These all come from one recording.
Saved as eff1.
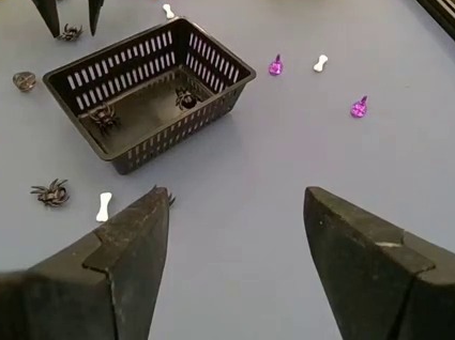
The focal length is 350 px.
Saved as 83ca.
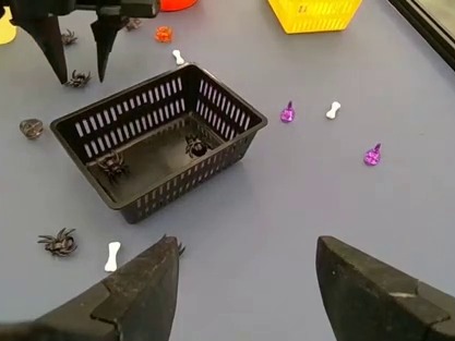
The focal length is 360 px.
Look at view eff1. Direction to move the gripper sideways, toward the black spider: left.
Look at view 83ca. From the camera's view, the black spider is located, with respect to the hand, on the left.
